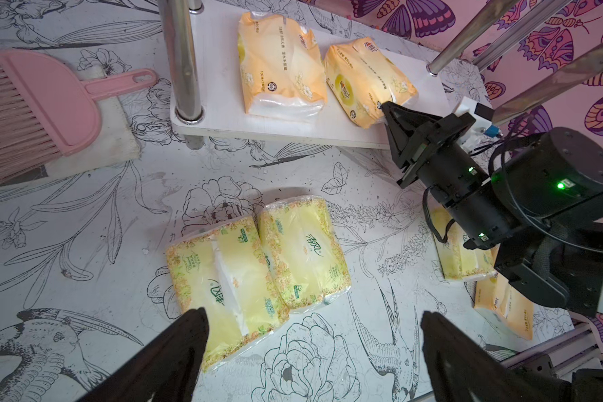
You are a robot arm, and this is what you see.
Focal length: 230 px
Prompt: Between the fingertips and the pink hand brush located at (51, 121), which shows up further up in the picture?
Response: the pink hand brush located at (51, 121)

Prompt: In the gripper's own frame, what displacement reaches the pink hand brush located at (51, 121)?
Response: left by 29.3 centimeters; up by 4.2 centimeters; forward by 19.7 centimeters

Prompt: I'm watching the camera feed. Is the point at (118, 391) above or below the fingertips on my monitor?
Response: below

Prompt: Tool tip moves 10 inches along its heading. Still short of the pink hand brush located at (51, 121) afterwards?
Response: no

